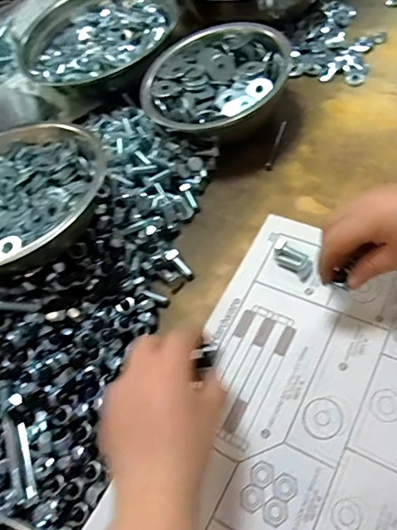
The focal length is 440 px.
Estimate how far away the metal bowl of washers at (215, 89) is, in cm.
51.8
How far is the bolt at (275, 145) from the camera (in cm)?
52.3
